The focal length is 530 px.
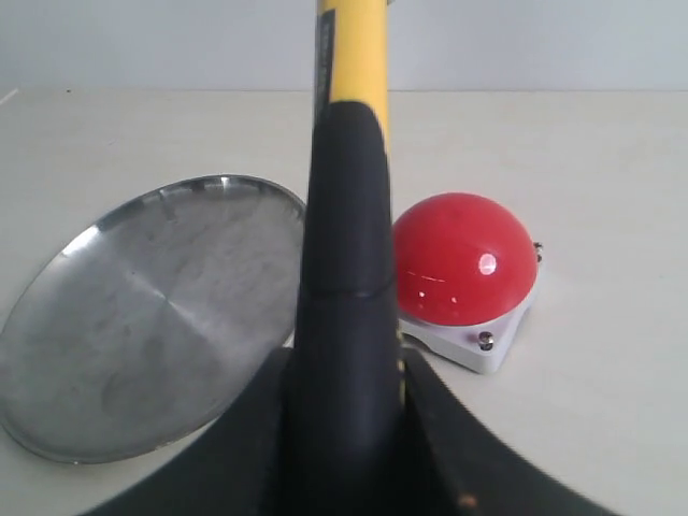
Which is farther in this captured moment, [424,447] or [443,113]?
[443,113]

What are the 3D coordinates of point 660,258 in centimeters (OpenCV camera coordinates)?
(19.7, 1.4, 33.2)

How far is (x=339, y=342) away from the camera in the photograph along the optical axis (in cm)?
9.0

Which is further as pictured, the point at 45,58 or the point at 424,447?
the point at 45,58

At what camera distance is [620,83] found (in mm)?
438

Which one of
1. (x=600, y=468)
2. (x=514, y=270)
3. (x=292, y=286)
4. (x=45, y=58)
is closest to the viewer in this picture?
(x=600, y=468)

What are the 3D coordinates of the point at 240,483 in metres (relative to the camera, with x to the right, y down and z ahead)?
(-0.013, 0.031, 0.067)

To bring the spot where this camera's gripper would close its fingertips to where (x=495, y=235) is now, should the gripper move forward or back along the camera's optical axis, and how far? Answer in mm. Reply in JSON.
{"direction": "forward", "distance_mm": 177}

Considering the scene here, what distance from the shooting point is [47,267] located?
457 millimetres

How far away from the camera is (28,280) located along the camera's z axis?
0.482 m

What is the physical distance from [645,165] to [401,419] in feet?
1.223

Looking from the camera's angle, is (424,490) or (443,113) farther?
(443,113)

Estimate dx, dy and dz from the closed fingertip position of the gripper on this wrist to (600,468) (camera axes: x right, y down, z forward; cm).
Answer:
(12.4, 7.9, 14.0)

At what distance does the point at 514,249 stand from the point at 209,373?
213 millimetres

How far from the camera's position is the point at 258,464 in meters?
0.072

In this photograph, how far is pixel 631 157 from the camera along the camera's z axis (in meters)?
0.397

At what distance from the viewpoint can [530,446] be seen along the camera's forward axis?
275 millimetres

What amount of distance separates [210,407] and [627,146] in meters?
0.354

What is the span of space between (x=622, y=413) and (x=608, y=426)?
0.011 m

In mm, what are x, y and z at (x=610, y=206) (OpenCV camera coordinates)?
(186, -20, 370)

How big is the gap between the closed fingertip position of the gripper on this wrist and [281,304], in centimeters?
26.3

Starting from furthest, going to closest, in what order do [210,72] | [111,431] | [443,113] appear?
[210,72], [443,113], [111,431]

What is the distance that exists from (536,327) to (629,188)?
135 millimetres

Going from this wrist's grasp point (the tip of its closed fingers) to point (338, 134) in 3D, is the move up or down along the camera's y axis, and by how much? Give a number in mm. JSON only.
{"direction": "up", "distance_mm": 55}

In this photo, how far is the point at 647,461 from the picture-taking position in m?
0.256

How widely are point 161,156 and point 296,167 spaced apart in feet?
0.558

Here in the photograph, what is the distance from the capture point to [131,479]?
0.320 meters
